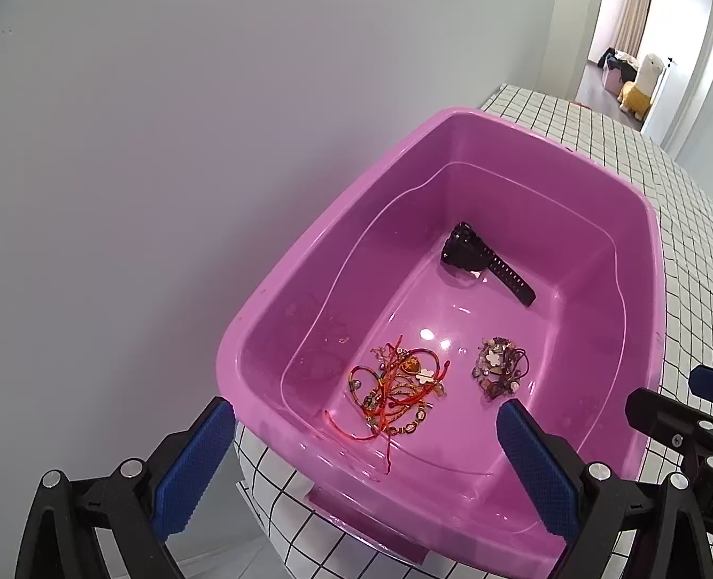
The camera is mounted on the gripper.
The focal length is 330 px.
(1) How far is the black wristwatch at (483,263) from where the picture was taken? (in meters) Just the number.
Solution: 0.380
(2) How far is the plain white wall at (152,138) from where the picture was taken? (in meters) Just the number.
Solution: 0.141
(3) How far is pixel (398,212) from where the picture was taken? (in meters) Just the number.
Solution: 0.298
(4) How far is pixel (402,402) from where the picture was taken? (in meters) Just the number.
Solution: 0.317
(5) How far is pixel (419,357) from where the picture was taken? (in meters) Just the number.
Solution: 0.347
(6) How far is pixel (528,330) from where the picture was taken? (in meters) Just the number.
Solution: 0.355
